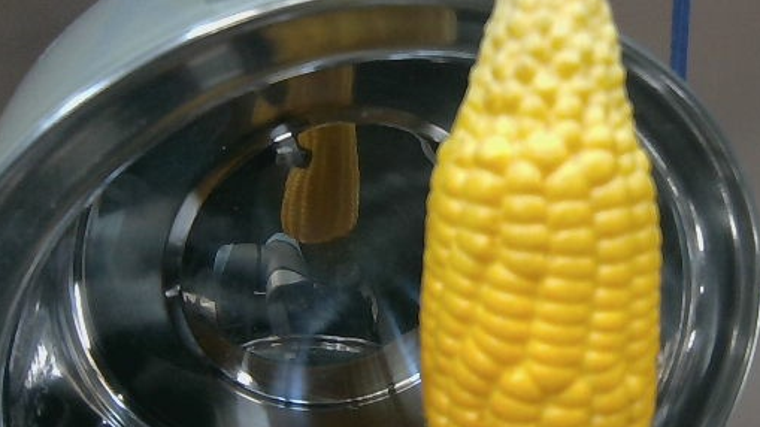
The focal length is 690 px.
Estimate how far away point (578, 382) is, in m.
0.107
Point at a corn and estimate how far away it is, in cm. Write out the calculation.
Position in the image: (544, 266)
Edges: (426, 247), (658, 252)
Span in pixels = √((658 - 426)² + (252 - 247)²) = 232 px
True span ≈ 3.7 cm
Depth = focal length · true span / span in pixels = 690 · 3.7 / 232 = 11.0 cm
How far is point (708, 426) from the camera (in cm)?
25.0
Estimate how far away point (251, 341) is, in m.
0.280
